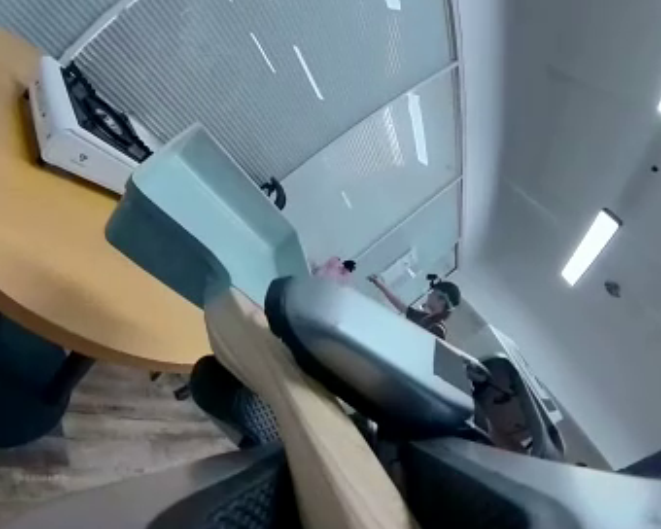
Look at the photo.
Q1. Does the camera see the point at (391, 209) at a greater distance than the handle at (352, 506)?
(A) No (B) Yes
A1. B

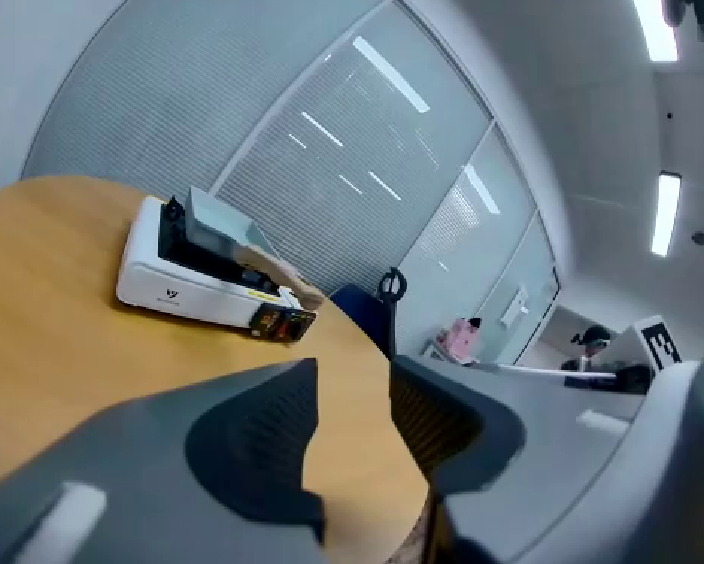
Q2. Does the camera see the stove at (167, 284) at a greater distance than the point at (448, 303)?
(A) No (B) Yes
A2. A

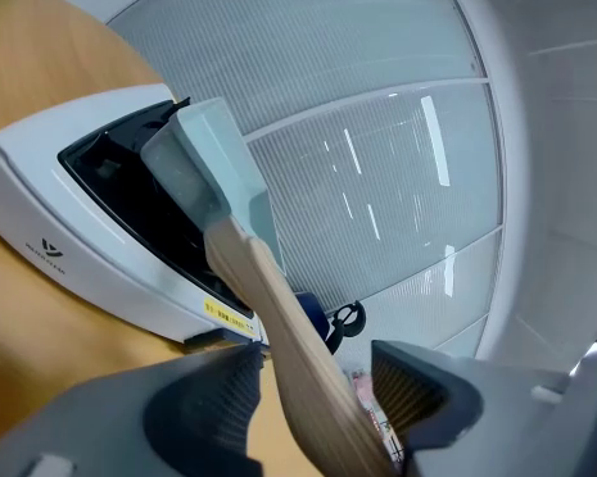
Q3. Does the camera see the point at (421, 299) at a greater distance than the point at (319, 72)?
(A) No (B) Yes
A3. B

